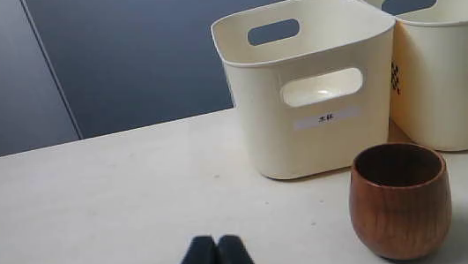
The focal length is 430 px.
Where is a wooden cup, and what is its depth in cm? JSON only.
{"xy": [397, 200], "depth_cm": 33.0}
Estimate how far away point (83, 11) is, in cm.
98.1
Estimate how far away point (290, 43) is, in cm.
65.9
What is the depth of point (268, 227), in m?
0.452
